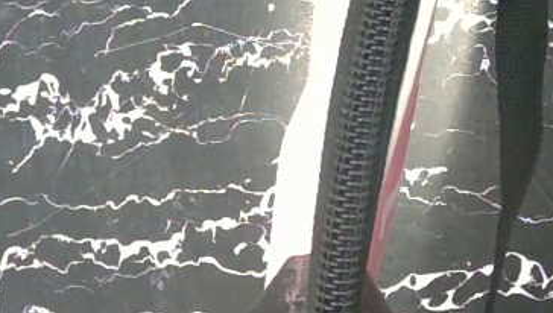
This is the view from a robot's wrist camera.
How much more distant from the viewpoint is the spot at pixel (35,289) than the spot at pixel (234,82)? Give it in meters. 0.098 metres
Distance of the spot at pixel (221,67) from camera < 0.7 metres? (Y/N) Y
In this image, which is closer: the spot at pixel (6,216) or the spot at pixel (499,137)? the spot at pixel (499,137)
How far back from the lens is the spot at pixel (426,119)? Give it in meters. 0.401 metres
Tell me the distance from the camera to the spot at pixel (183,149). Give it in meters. 0.489 metres
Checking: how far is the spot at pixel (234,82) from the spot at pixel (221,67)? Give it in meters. 0.016 metres
